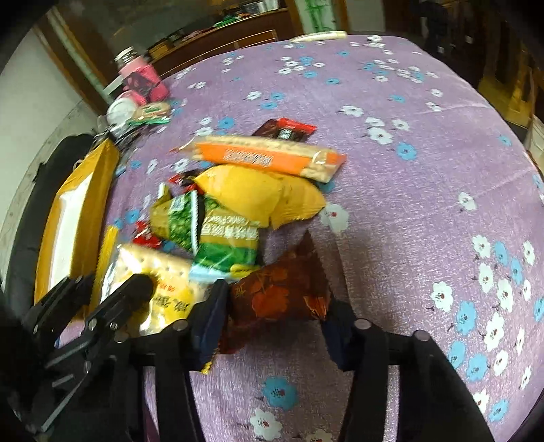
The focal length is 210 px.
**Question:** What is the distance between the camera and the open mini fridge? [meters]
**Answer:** open mini fridge not visible

**Question:** Point to the red-brown packet.
**Answer:** (279, 289)

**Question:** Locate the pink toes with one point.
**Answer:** can't see any pink toes

